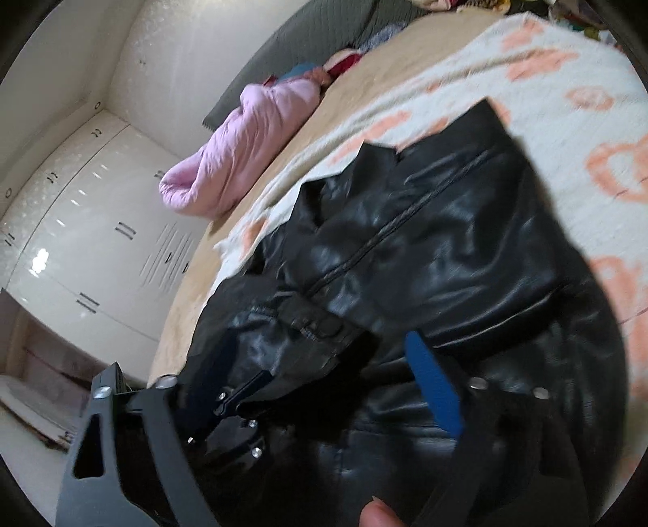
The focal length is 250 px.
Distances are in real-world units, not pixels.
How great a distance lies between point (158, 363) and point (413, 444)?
3.815ft

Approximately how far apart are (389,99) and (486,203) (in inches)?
15.52

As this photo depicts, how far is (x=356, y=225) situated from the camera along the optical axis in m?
0.220

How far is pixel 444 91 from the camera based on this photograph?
0.930 ft

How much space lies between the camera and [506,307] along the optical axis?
102mm

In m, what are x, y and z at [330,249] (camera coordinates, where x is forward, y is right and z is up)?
(0.235, 0.008, 0.016)

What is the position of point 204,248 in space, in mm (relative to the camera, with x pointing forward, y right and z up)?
(1191, -613, 95)

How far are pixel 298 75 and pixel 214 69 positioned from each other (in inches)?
49.17

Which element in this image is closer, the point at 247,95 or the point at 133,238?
the point at 247,95

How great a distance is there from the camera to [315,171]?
479 mm

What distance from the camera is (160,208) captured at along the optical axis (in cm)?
214.6

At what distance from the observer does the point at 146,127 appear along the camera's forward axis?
2.067 meters

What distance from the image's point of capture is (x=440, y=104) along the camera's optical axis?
277 millimetres

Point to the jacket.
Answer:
(446, 243)

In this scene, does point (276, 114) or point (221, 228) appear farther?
point (221, 228)

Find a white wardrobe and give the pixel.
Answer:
(101, 226)

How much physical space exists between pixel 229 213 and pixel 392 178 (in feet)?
3.584

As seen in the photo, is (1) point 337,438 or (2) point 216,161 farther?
(2) point 216,161

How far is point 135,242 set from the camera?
1.873m
